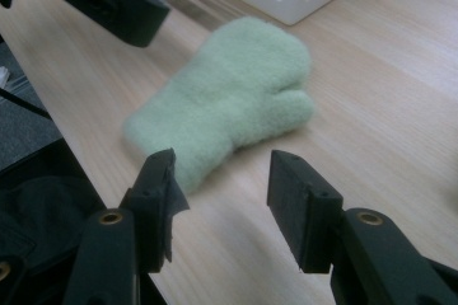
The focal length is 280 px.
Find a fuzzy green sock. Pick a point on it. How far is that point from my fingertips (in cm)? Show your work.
Where the fingertips would meet: pixel (218, 168), depth: about 11.2 cm
Fuzzy green sock: pixel (233, 99), depth: about 14.1 cm
Ahead = object depth - fingertip depth = 14.1 - 11.2 = 2.9 cm
Right of the fingertips: about 1.0 cm
Down from the fingertips: about -3.3 cm
Distance = sqrt(ahead^2 + right^2 + down^2) = sqrt(2.9^2 + 1.0^2 + (-3.3)^2) = 4.5 cm
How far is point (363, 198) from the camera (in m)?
0.130
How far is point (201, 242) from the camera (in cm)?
12.8
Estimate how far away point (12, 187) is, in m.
0.345
